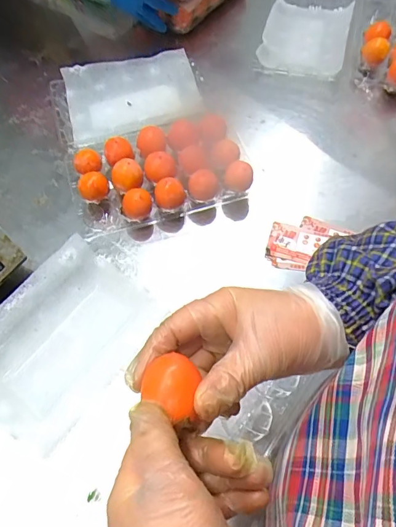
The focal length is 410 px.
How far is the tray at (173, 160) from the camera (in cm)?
57.9
